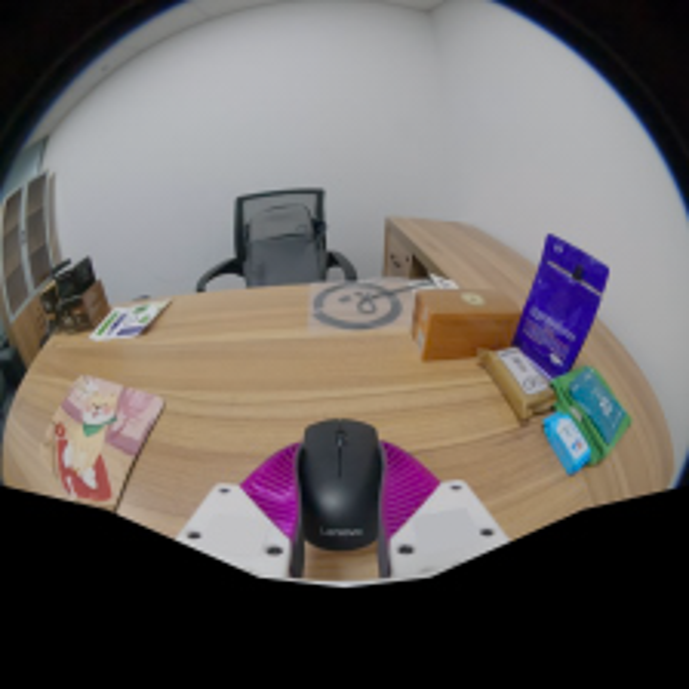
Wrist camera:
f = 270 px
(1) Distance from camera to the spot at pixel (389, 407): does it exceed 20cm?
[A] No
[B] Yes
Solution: [B] Yes
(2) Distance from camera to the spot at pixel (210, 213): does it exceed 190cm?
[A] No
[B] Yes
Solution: [A] No
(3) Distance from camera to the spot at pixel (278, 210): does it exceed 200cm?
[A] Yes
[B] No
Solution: [B] No
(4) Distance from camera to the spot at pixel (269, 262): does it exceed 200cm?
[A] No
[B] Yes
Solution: [A] No
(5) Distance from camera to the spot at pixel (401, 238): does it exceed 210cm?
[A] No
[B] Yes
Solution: [A] No
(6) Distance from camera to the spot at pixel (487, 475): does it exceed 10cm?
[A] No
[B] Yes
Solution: [B] Yes
